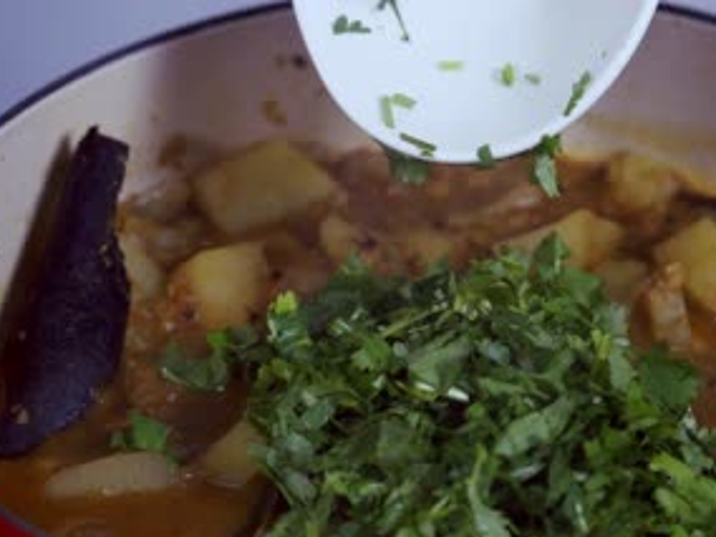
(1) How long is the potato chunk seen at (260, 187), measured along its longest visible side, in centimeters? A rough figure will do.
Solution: I make the potato chunk seen at (260, 187) about 3 centimeters.
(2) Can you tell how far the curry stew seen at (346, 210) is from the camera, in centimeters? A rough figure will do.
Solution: About 62 centimeters from the camera.
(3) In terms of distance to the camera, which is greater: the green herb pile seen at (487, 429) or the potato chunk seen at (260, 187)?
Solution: I'd go with the potato chunk.
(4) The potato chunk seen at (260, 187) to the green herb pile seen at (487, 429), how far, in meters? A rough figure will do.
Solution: Around 0.15 meters, point to point.
